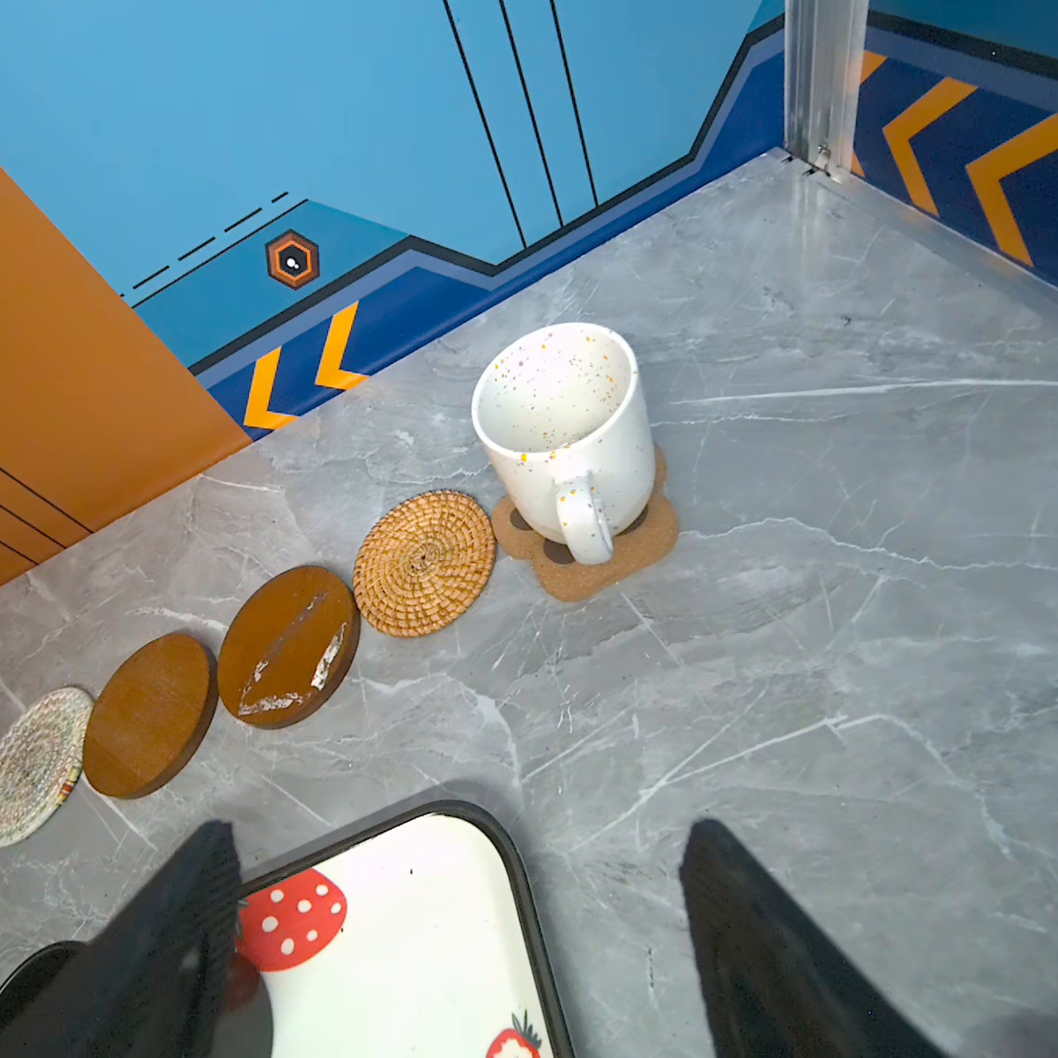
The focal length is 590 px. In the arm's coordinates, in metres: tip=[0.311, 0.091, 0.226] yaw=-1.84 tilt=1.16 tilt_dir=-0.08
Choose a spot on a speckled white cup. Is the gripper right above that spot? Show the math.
Speckled white cup: pixel (555, 402)
Spot straight below the gripper: (663, 939)
Error right in the picture ≈ -0.005 m
Error up in the picture ≈ 0.259 m
Picture right, in the arm's axes = (cos(yaw), sin(yaw)) = (cos(-1.84), sin(-1.84)) = (-0.266, -0.964)
Picture up, in the arm's axes = (-sin(yaw), cos(yaw)) = (0.964, -0.266)
Move = error right × picture right + error up × picture up = -0.005 × (-0.266, -0.964) + 0.259 × (0.964, -0.266) = (0.251, -0.064) m
Goal = tip + move = (0.311, 0.091) + (0.251, -0.064) = (0.562, 0.027) m
Distance to move = √(0.251² + (-0.064)²) = 0.259 m
Lined up (within 0.02 m)? 0.259 ≥ 0.02, so no
